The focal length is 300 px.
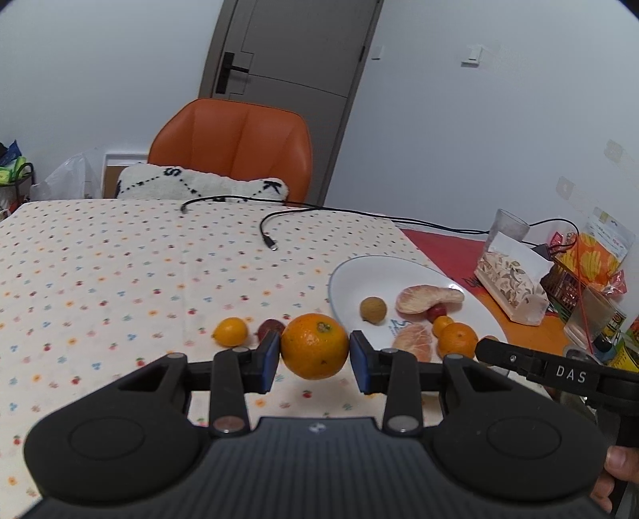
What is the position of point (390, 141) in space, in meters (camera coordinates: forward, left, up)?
(1.330, -0.361, 0.613)

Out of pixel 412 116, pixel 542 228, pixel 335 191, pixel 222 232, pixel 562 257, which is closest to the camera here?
pixel 222 232

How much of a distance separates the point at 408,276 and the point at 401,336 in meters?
0.11

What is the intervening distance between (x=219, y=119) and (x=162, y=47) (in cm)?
91.2

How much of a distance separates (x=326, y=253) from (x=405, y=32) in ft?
4.84

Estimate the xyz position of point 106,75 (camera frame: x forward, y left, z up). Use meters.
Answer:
(1.009, 1.101, 1.002)

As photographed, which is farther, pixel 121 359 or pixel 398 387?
pixel 121 359

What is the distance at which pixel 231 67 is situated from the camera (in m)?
1.26

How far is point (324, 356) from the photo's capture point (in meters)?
0.14

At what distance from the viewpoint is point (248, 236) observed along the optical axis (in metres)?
0.40

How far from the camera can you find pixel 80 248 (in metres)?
0.27

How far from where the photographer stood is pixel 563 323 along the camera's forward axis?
445 mm

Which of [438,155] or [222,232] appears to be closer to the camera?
[222,232]

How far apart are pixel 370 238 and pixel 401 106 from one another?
3.507ft

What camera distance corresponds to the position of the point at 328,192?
189.7cm

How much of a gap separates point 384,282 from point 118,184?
727 millimetres

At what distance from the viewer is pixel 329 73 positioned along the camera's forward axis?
4.834 feet

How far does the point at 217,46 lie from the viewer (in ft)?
3.83

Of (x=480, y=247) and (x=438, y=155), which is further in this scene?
(x=438, y=155)

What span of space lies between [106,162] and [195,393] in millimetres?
1643

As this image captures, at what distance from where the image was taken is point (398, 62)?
48.10 inches

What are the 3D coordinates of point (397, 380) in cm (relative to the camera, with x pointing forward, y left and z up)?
(8.2, -2.4, -3.4)

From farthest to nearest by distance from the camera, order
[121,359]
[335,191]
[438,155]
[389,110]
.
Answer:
[335,191], [389,110], [438,155], [121,359]
